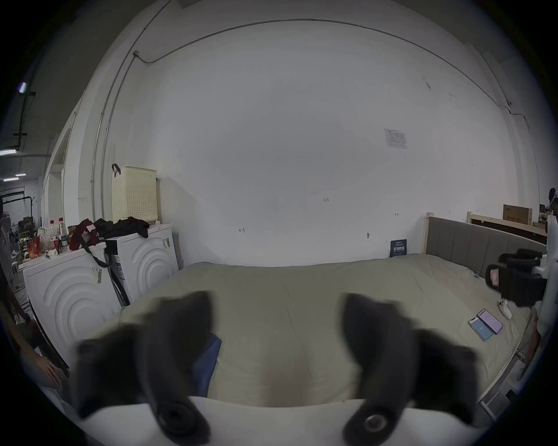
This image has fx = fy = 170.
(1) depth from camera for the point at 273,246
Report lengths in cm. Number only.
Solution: 121.4
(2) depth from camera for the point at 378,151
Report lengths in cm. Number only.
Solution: 105.8
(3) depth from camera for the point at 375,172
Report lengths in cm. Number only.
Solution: 108.5
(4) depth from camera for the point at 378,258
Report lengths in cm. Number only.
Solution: 111.5
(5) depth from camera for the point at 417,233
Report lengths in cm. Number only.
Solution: 110.2
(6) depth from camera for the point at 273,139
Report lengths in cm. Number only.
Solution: 112.1
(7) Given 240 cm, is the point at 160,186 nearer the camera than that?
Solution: Yes
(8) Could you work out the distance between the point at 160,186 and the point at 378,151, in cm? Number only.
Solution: 189.6
